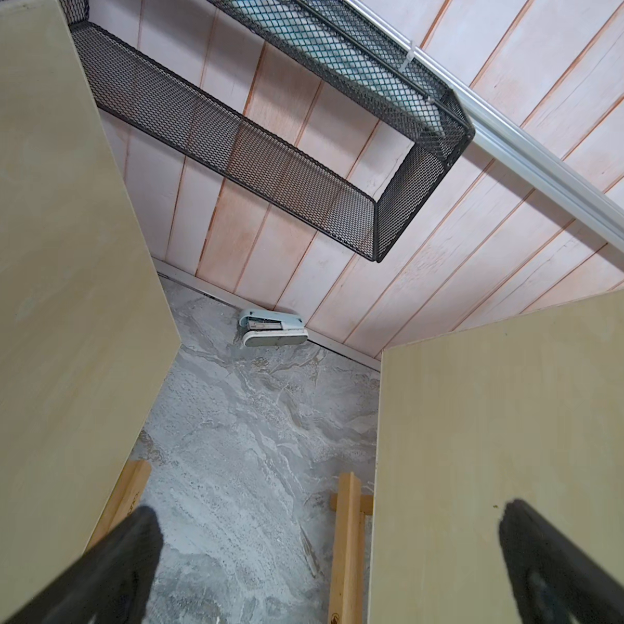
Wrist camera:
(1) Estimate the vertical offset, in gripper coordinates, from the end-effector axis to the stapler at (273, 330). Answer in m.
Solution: down: 0.159
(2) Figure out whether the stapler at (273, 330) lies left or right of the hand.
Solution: left
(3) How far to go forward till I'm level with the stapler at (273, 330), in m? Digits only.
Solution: 0.389
